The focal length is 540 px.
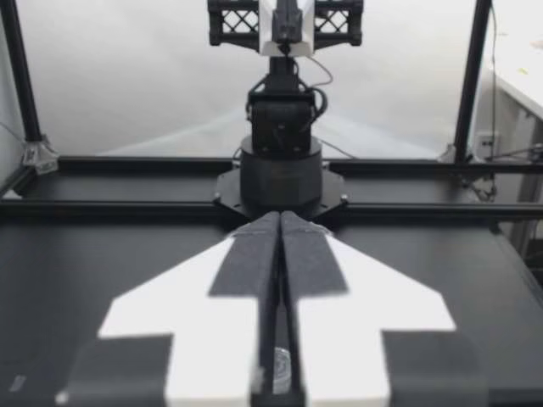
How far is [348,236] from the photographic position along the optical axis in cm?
74.7

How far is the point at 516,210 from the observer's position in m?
0.794

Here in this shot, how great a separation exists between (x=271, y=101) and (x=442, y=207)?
293mm

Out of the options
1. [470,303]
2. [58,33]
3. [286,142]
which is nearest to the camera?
[470,303]

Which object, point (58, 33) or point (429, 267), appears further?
point (58, 33)

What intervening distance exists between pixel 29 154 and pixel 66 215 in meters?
0.210

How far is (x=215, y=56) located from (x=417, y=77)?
14.64 inches

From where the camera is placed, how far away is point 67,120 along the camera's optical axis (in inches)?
40.26

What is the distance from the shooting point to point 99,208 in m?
0.803

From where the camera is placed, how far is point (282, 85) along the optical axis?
72.0cm

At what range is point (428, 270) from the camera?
677 millimetres

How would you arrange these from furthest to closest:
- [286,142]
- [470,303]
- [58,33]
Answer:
[58,33], [286,142], [470,303]

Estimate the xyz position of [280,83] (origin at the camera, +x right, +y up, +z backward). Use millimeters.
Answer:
(-11, 156, -720)

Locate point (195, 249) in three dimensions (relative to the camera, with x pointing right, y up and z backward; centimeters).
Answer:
(-12.3, -6.6, -72.1)

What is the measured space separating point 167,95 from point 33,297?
0.513 m

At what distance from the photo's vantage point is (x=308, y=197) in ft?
2.561

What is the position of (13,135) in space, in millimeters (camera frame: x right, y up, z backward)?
(-465, 111, -914)

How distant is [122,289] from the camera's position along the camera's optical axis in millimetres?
644

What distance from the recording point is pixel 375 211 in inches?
31.36

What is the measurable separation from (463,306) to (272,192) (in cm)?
29.7

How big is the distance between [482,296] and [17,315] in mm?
528

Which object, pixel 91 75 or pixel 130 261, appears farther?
pixel 91 75

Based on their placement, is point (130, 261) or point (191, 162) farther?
point (191, 162)
